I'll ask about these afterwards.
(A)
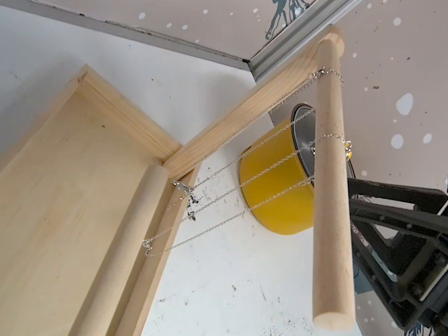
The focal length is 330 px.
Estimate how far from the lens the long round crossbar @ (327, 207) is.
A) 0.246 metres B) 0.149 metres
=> B
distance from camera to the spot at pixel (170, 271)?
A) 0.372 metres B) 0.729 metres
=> A
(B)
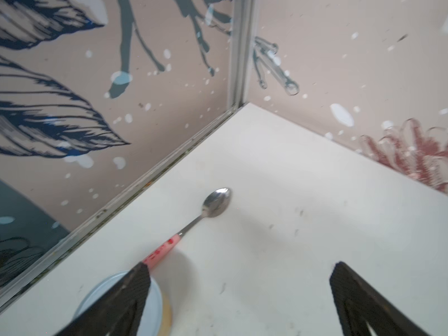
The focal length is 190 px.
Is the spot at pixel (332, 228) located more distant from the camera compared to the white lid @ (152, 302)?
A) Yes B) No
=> A
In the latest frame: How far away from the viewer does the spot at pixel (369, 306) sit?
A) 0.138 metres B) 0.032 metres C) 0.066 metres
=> C
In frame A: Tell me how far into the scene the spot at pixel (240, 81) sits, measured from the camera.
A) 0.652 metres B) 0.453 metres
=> A
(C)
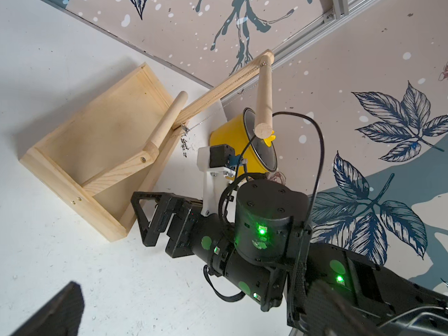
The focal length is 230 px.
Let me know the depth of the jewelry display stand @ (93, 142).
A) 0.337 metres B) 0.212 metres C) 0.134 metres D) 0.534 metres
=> A
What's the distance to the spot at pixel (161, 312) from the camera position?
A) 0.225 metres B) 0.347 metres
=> B
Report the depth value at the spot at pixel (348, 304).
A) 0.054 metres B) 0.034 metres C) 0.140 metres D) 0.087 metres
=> D
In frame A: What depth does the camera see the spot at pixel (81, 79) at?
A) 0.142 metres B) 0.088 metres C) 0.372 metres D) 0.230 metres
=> C
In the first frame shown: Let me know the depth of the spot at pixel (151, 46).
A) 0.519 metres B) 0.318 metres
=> A
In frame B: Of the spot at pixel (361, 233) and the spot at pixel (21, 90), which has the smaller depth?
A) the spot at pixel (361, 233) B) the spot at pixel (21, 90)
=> B
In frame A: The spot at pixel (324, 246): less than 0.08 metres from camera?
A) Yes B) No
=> B
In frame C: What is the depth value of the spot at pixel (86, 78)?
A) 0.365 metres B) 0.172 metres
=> A
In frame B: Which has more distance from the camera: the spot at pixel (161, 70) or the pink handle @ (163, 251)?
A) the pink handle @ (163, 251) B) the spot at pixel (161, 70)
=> B
